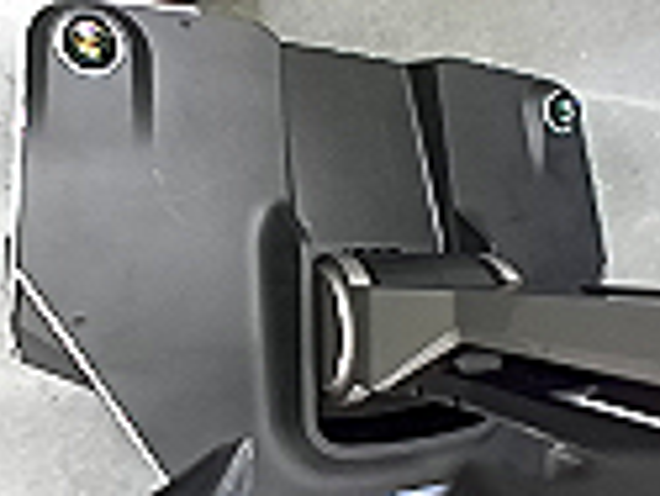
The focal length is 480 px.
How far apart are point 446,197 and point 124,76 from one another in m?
0.351

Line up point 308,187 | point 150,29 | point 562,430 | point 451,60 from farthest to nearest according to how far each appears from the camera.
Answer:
1. point 451,60
2. point 308,187
3. point 150,29
4. point 562,430

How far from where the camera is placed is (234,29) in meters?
0.465

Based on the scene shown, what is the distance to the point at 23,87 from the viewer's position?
0.383 m

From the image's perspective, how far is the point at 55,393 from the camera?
64.4 cm

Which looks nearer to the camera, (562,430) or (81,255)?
(562,430)

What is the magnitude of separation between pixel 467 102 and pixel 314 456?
0.428 m

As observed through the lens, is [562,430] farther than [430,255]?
No

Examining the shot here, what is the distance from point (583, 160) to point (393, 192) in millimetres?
281

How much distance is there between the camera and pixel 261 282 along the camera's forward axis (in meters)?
0.420

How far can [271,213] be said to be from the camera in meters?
0.437

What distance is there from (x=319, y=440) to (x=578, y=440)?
21.2 centimetres

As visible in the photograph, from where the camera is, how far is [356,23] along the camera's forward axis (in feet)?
2.798

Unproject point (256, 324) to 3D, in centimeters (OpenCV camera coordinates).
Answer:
(-6.4, 6.6, 41.2)

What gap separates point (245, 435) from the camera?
0.392 m

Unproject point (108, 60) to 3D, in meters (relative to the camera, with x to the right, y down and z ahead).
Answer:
(-0.188, -0.159, 0.401)

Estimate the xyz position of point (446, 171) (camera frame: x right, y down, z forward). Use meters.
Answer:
(0.132, -0.087, 0.550)

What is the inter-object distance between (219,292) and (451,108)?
13.72 inches

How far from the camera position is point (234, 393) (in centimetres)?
39.5

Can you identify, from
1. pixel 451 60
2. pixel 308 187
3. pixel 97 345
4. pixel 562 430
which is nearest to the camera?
pixel 562 430

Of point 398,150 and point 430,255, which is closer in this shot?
point 430,255

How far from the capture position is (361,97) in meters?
0.566

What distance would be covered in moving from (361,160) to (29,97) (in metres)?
0.322
